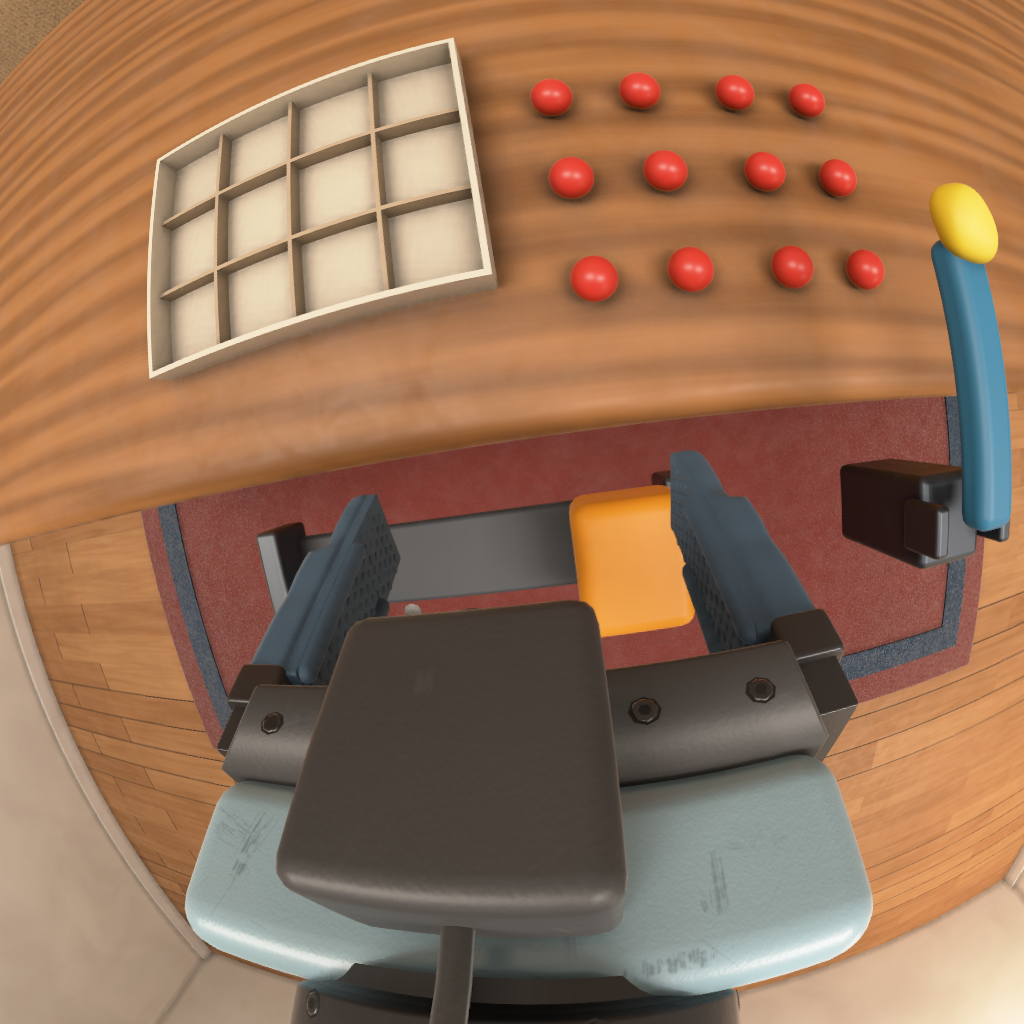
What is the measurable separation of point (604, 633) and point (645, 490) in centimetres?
7.0

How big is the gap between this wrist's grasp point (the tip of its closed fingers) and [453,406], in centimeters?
15.2

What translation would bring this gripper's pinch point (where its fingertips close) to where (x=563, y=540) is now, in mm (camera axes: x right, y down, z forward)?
(26, 18, 126)

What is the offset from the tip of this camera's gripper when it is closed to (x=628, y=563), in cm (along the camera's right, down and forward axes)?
(4.7, 2.4, 5.3)

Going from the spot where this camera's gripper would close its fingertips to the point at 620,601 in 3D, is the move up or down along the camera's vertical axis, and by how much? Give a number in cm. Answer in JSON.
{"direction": "down", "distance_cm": 4.2}

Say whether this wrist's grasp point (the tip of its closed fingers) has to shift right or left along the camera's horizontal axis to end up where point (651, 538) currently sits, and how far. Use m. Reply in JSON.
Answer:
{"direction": "right", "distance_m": 0.057}

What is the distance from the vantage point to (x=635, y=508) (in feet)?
0.68

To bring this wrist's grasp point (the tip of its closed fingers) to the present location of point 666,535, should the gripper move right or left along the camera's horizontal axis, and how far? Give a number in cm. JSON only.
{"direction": "right", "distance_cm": 6.3}

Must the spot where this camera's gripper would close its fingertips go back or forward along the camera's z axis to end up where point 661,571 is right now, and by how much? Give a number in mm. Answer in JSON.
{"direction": "forward", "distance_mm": 52}

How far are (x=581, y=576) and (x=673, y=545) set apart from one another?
0.04 metres

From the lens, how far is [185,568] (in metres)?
1.19

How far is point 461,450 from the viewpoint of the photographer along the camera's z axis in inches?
41.73

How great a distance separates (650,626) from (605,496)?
6.5cm

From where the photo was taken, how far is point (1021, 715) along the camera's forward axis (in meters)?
1.01

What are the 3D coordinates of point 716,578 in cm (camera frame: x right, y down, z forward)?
(4.5, 1.5, 10.0)

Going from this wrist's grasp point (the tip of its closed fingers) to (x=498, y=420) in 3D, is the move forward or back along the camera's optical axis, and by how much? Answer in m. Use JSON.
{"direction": "forward", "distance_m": 0.132}

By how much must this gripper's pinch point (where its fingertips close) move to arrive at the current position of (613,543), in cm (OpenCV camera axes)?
(4.0, 1.5, 5.2)

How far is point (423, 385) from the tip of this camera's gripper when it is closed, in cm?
16.4

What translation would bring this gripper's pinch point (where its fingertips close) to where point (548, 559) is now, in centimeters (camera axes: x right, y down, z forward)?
(1.7, 2.9, 12.8)

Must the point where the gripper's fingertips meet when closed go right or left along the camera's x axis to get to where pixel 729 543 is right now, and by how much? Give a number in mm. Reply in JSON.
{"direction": "right", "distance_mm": 46}
